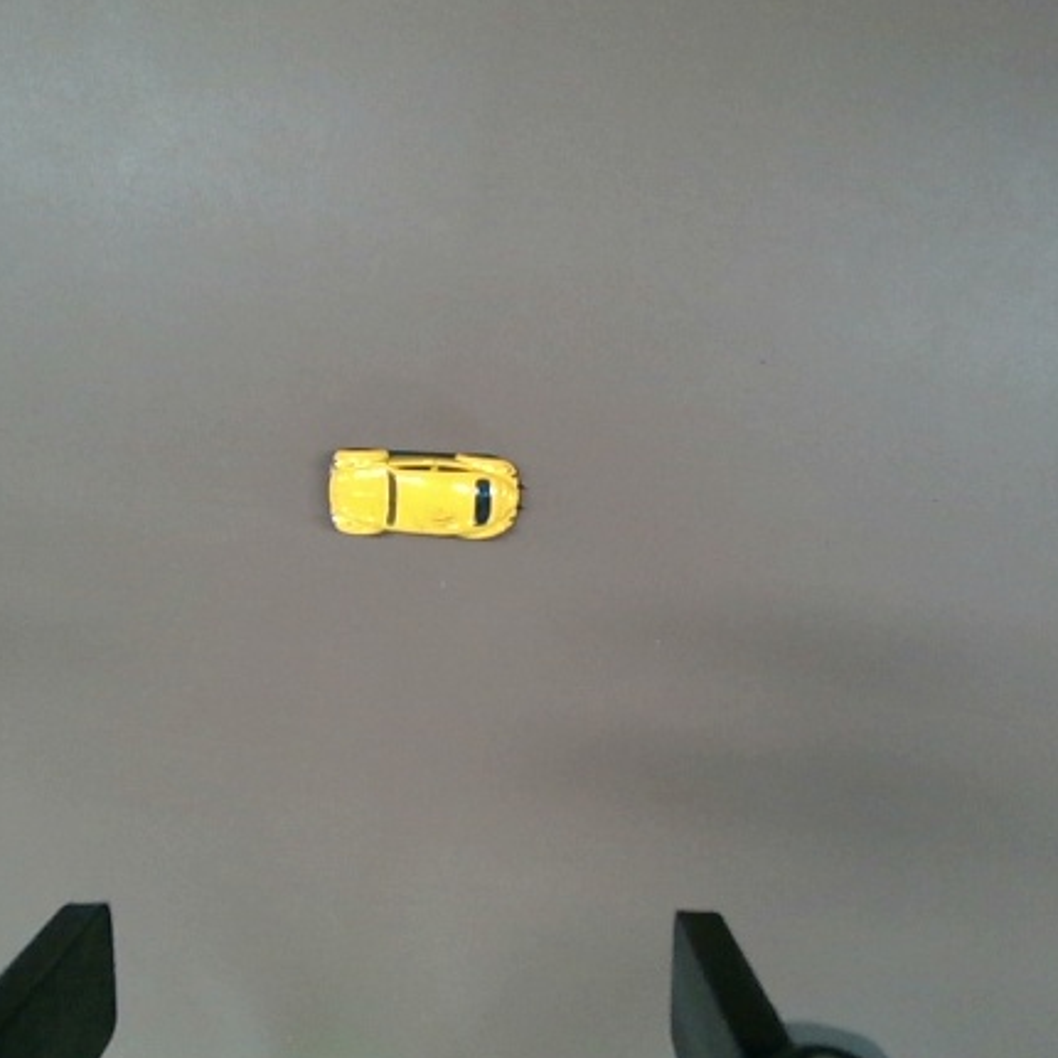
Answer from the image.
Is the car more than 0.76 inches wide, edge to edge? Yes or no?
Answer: yes
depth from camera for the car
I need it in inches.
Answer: 20.5
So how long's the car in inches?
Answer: 4.2
